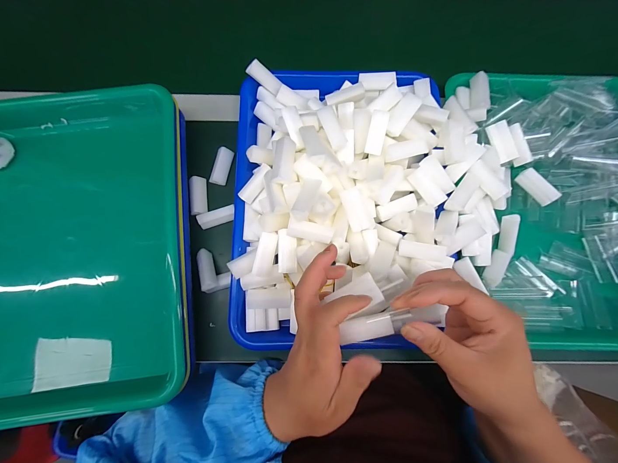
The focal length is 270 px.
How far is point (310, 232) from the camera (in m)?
0.27
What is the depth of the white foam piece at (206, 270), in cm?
30.8
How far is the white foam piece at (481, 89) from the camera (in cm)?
33.9
